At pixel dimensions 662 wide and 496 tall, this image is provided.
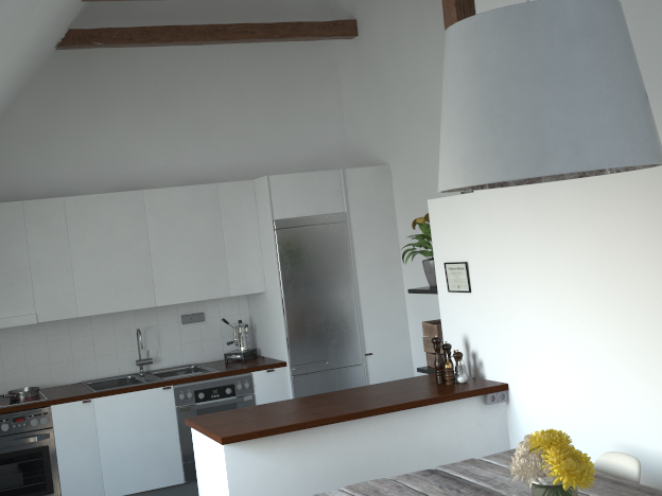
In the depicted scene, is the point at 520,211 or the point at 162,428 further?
the point at 162,428

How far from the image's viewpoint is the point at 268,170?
805cm

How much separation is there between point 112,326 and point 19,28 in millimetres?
4388

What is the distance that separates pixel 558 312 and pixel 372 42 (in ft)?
11.8

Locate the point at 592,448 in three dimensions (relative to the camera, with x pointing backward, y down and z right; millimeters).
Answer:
(-4691, 986, 1279)

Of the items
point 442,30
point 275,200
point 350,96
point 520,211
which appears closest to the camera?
point 520,211

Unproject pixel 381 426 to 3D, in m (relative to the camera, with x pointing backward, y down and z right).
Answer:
(-5.04, 0.95, 0.27)

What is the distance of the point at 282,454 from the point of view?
15.8 ft

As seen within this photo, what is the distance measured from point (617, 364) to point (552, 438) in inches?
61.2

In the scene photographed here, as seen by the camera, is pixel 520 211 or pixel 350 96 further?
pixel 350 96

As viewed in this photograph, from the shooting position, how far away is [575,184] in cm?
459

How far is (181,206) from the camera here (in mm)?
7264

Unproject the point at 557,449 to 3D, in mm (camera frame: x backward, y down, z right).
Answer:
(-3006, 636, 711)

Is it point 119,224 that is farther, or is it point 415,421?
point 119,224

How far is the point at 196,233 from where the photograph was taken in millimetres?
7303

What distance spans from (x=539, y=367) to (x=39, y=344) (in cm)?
404

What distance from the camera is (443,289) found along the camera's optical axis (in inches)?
230

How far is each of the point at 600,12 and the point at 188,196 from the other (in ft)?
16.0

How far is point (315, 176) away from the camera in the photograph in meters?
7.40

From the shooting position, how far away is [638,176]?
13.8ft

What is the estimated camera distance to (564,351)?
15.8 feet

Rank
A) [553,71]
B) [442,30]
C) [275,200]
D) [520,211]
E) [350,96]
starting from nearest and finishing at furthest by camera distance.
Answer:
[553,71] → [520,211] → [442,30] → [275,200] → [350,96]

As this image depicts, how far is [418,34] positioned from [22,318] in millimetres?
3586
